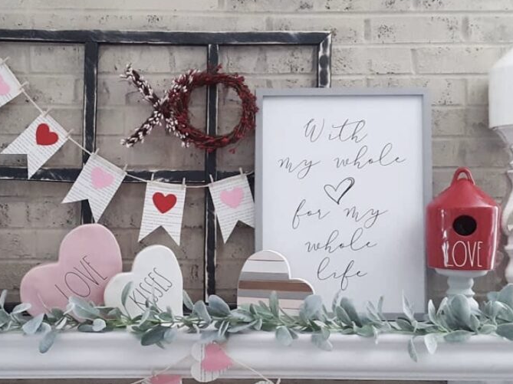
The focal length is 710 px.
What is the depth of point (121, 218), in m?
1.856
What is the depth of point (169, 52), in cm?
185.7
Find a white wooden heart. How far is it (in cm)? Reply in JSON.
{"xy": [148, 283], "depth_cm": 165.4}
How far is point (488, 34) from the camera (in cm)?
186.9
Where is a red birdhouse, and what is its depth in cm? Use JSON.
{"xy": [462, 226], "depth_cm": 166.8}
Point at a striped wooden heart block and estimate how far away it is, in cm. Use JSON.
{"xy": [271, 280], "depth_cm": 166.0}
